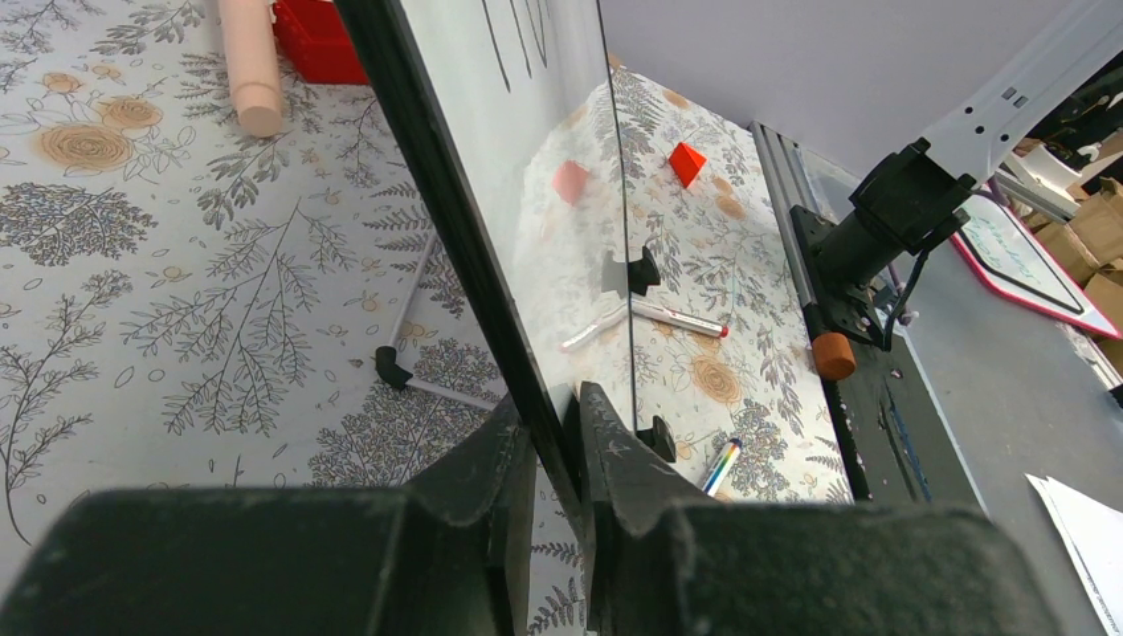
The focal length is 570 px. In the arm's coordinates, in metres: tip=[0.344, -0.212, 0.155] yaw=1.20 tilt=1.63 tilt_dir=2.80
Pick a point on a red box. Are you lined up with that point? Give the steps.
Red box: at (310, 32)
Going straight down, the gripper lands at: (556, 395)
Gap right in the image ≈ -0.168 m
Gap up in the image ≈ 0.379 m
Image right, in the arm's axes = (cos(yaw), sin(yaw)) = (cos(1.20), sin(1.20)) = (0.362, 0.932)
Image up, in the arm's axes = (-sin(yaw), cos(yaw)) = (-0.932, 0.362)
Move = gap right · image right + gap up · image up = -0.168 · (0.362, 0.932) + 0.379 · (-0.932, 0.362) = (-0.414, -0.019) m
Goal = tip + move = (0.344, -0.212) + (-0.414, -0.019) = (-0.070, -0.231) m
Length of the move = √((-0.414)² + (-0.019)²) = 0.414 m
Lined up (within 0.02 m)? 0.414 ≥ 0.02, so no
